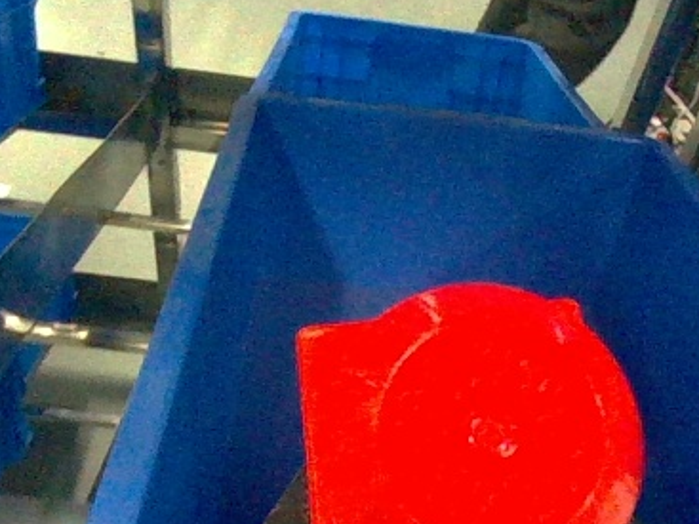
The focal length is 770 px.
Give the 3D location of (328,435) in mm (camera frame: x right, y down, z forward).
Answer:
(-2, 17, 72)

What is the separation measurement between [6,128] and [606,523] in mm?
987

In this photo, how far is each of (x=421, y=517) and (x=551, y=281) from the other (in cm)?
65.9

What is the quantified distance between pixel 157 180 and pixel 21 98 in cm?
20.0

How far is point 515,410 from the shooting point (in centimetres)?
6.9

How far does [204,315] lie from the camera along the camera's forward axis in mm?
372

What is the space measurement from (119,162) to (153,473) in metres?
0.676

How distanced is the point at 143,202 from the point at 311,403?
110.3 centimetres

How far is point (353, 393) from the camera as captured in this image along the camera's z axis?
0.244 feet

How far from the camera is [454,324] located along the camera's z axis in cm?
7.5

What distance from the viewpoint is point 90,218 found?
81.1 centimetres

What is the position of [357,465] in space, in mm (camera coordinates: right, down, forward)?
(1, 19, 70)

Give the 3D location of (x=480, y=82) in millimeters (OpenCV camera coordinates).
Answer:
(175, -236, 1024)

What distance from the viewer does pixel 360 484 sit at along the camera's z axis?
6.9 cm

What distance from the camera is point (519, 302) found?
77 mm

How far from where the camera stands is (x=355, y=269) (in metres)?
0.695

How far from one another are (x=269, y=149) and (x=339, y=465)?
56.5 centimetres

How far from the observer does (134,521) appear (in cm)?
25.1
